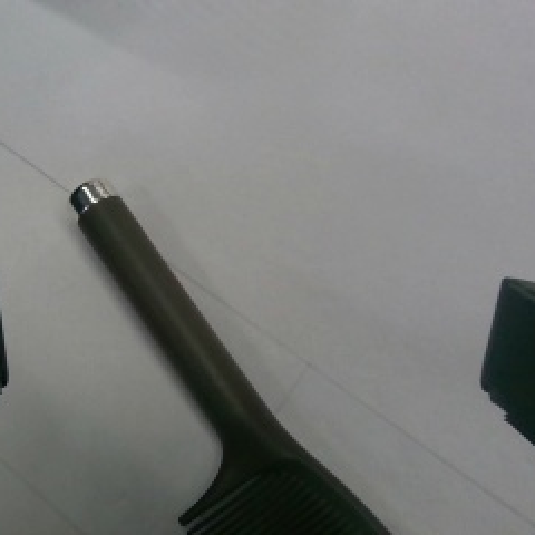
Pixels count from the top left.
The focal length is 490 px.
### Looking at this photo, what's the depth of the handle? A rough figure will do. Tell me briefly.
Close to 157 mm.

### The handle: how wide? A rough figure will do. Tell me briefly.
Just about 18 mm.

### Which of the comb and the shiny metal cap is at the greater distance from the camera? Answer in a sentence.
The more distant is the shiny metal cap.

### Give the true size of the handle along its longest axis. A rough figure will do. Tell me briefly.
Probably 105 mm.

